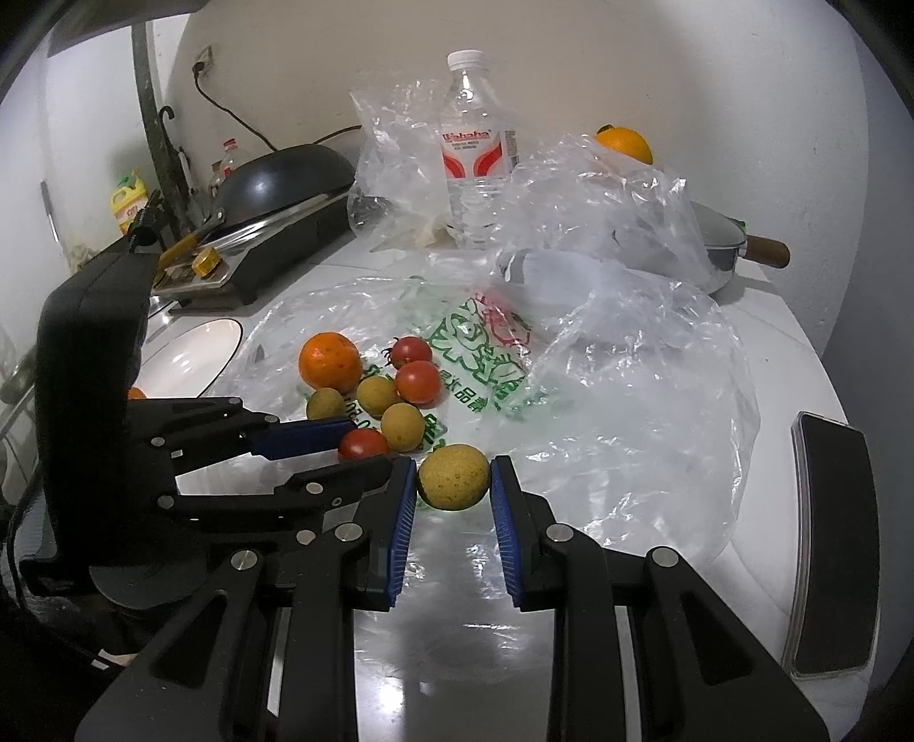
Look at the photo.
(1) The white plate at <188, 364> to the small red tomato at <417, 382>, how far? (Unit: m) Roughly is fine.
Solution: about 0.29 m
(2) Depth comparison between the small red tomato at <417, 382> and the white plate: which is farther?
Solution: the white plate
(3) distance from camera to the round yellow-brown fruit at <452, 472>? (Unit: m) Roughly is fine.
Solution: about 0.11 m
